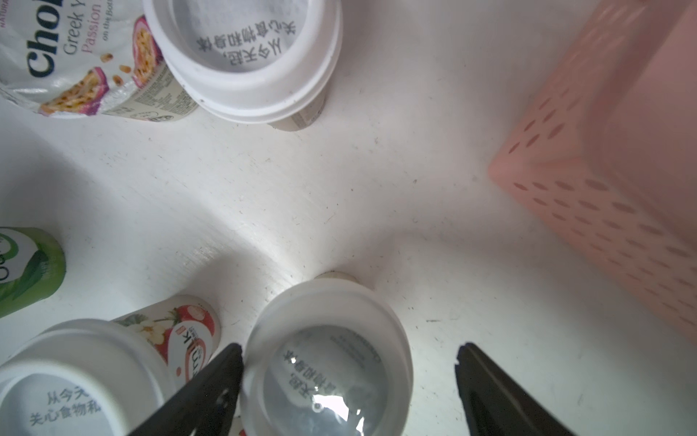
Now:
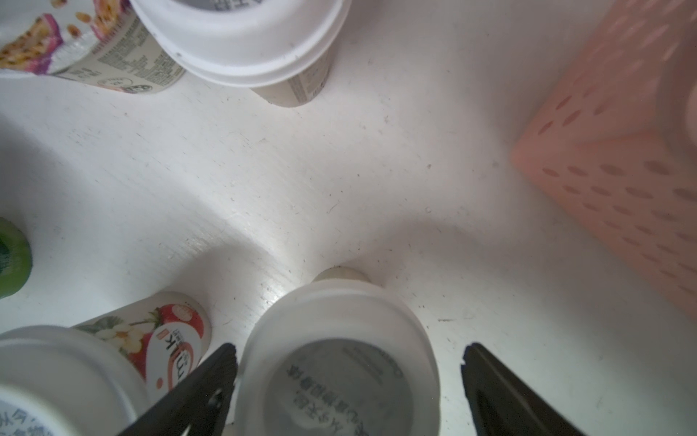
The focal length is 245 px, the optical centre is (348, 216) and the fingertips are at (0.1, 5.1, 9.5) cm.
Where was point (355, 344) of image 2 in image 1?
[340, 332]
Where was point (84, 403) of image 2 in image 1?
[123, 382]
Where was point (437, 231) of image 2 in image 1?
[424, 239]
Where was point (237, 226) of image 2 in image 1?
[245, 236]
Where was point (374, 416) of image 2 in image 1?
[357, 396]
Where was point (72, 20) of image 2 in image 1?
[116, 71]
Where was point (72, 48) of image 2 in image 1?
[116, 94]
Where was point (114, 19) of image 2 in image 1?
[150, 71]
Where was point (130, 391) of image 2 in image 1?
[157, 374]
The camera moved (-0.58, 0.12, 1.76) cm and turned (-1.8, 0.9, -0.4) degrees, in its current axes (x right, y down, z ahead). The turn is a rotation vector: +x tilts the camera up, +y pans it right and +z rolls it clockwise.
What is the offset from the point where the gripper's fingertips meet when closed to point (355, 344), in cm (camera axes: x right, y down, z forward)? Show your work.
Same point in image 1: (340, 332)
Lens distortion: small, but non-square pixels can throw off triangulation
Estimated depth: about 7.4 cm
Right of the camera: about 0.2 cm
Down from the camera: about 3.6 cm
Offset = (right, down, depth) - fingertips = (0.2, 3.6, 7.4) - (0.1, 5.1, 9.5) = (0.1, -1.5, -2.1) cm
Between the fingers? no
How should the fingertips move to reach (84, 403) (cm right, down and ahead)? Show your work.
Same point in image 1: (123, 382)
Lens distortion: small
Corrected for the turn = (123, 382) rotated by (1.8, -0.9, 0.4) degrees = (119, 372)
Shift in x = 119 - 84 = 35 px
Pixels from centre = 119 - 348 = -229 px
Depth = (focal length * move right - pixels from centre * move ahead) / shift = (245 * (-0.58) - (-229) * 1.76) / 35 = (-142.1 - (-403.04)) / 35 = 260.94 / 35 = 7.5 cm
Right of the camera: about -8.1 cm
Down from the camera: about 5.3 cm
Offset = (right, down, depth) - fingertips = (-8.1, 5.3, 7.5) - (0.1, 5.1, 9.5) = (-8.2, 0.2, -2.0) cm
Between the fingers? no
